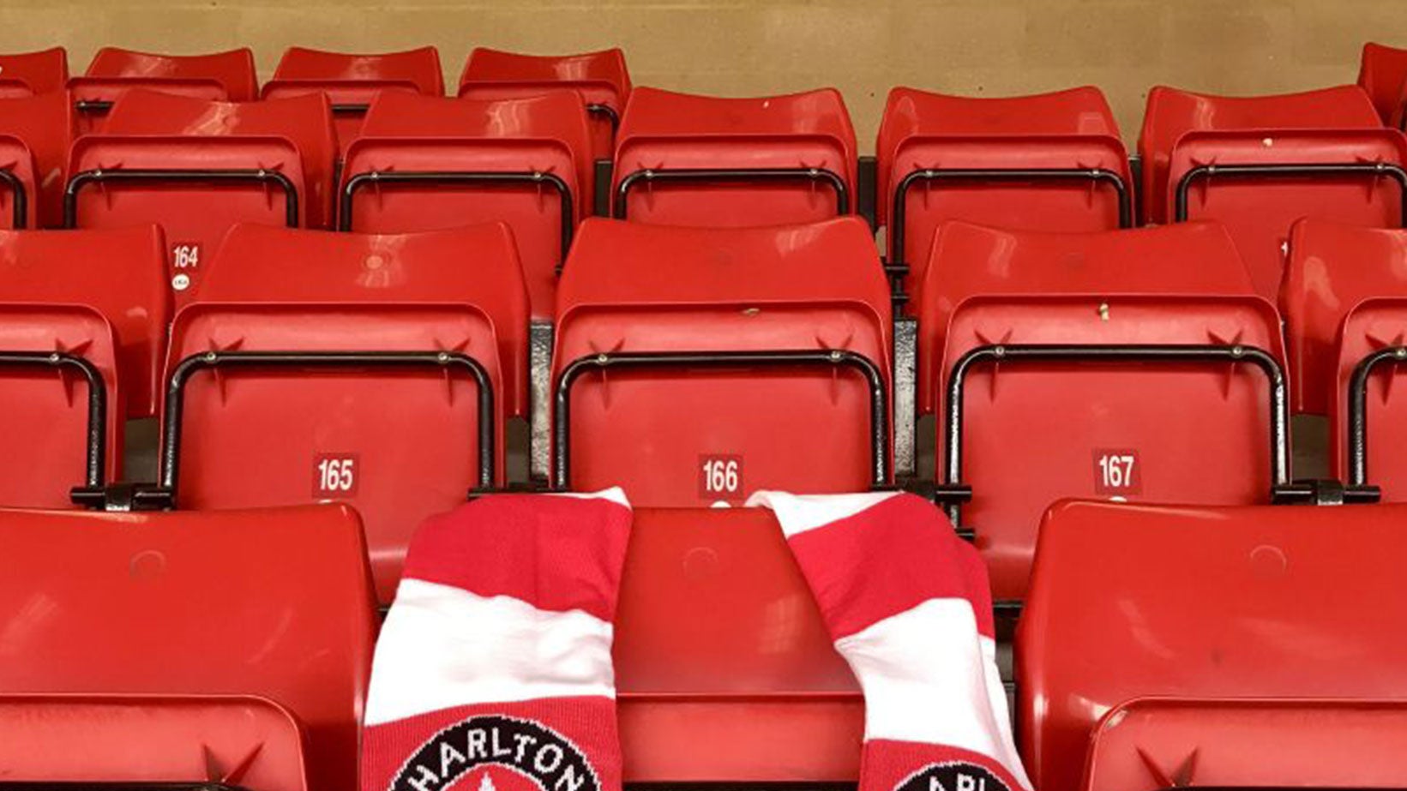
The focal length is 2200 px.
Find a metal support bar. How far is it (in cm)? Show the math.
Location: (721, 362)
Edge pixels: (556, 393), (883, 390)
Size in the image = √((883 − 556)² + (393 − 390)²) = 327 px
Real size ≈ 36.1 cm
Distance from the camera = focal length × real size ÷ size in the image = 2200 × 36.1 ÷ 327 = 242.9 cm
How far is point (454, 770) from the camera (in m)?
1.577
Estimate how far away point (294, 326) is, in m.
2.494
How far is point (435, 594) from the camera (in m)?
1.718
